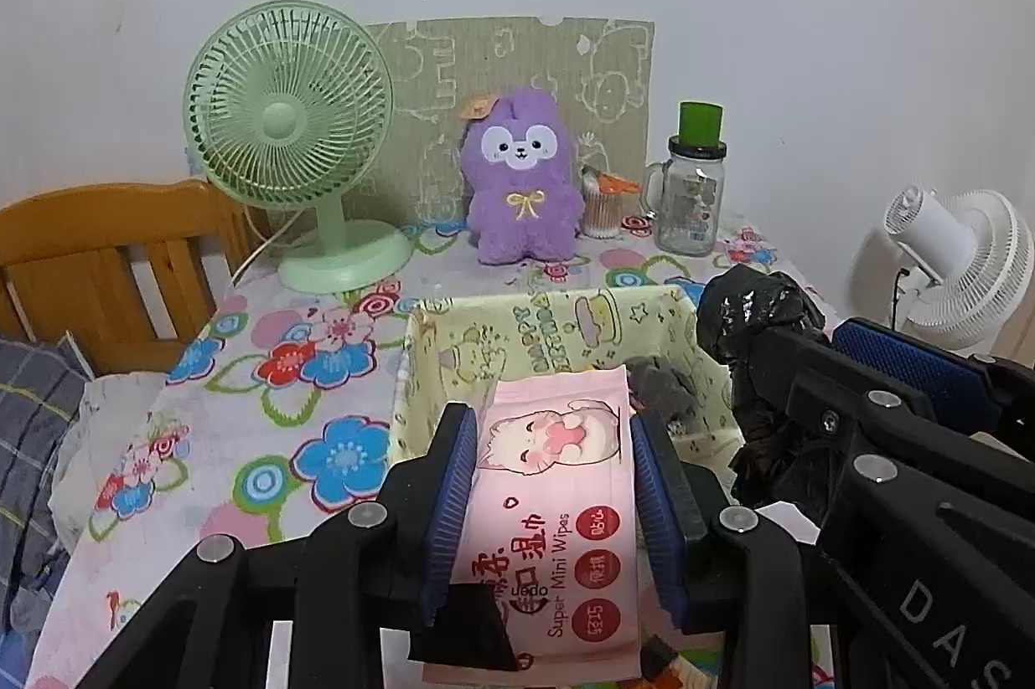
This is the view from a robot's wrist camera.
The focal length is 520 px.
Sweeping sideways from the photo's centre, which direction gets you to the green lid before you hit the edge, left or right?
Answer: right
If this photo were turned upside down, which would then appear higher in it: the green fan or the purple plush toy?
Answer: the purple plush toy
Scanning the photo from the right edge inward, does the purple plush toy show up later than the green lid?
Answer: yes
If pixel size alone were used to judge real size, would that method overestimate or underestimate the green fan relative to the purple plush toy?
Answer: overestimate
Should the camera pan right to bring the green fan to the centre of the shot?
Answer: no
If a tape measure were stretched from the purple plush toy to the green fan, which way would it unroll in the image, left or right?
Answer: left
